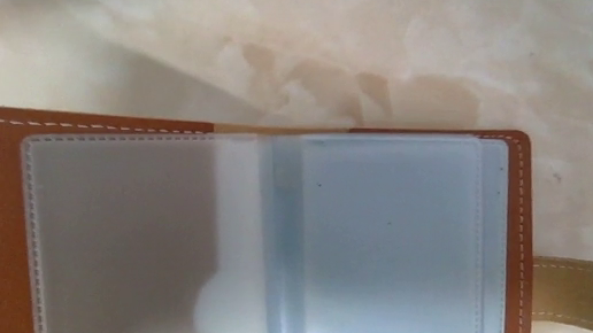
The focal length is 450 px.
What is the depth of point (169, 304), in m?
0.119
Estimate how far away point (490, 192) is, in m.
0.139
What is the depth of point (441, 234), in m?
0.136
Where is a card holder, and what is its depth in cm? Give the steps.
Position in the image: (324, 271)
Opposite edges: (35, 300), (505, 300)
Size in pixels = 505 - 35 = 470 px
Actual size ≈ 12.9 cm
Depth = focal length × actual size / size in pixels = 450 × 12.9 / 470 = 12.4 cm
